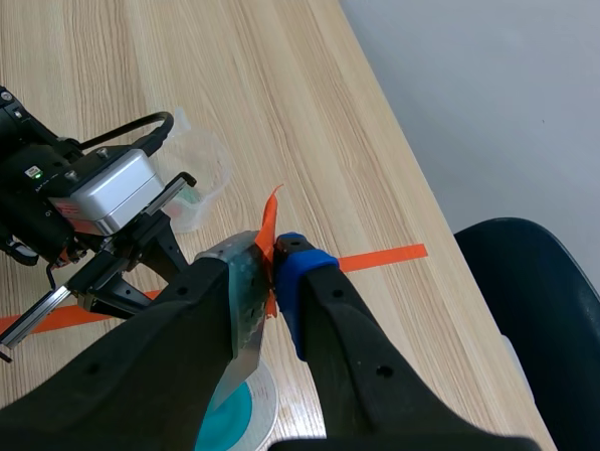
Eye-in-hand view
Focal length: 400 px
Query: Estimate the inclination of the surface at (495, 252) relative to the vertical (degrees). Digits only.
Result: 25
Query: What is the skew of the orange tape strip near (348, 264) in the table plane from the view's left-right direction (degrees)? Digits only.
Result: 18
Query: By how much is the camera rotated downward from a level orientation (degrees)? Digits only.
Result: 55
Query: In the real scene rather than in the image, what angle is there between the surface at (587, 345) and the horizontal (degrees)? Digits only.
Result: 41
